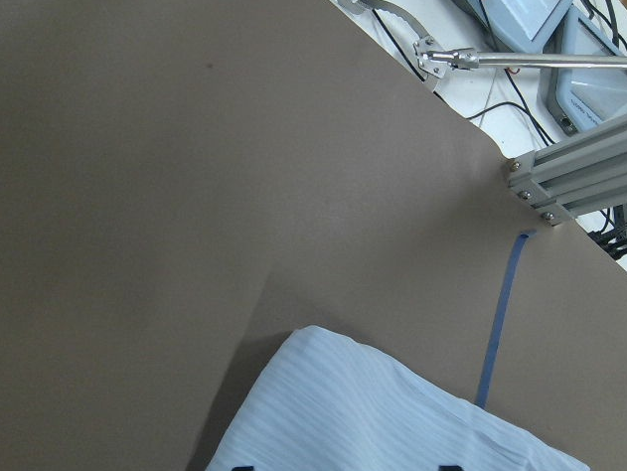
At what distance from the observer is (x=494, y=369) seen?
0.343 metres

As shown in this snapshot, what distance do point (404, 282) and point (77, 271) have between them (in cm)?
20.3

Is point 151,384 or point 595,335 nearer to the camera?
point 151,384

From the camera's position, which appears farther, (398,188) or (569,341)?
(569,341)

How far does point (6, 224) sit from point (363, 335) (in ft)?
0.663

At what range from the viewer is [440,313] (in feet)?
1.080

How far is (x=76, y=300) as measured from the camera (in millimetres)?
216

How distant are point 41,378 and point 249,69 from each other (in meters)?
0.210

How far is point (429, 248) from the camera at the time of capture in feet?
1.111

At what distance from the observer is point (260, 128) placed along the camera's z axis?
291 mm

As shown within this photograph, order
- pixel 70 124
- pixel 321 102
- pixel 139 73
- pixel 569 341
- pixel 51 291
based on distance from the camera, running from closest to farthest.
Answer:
pixel 51 291 < pixel 70 124 < pixel 139 73 < pixel 321 102 < pixel 569 341

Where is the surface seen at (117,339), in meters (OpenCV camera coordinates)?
(-0.094, 0.050, 0.222)

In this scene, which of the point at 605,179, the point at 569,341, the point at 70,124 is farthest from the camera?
the point at 569,341

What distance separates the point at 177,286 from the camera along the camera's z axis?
0.242 metres

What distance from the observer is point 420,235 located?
33.8 centimetres

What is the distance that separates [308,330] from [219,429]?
7.0cm

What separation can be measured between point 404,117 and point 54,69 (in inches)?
9.40

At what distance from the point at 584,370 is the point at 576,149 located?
190mm

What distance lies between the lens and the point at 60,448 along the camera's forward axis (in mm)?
199

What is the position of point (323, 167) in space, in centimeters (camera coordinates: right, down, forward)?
(0.7, -4.5, 30.9)

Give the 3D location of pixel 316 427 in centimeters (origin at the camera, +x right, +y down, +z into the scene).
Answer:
(0.2, 10.2, 24.4)

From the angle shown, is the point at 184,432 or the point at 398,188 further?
the point at 398,188

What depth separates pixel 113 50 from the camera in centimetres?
25.5
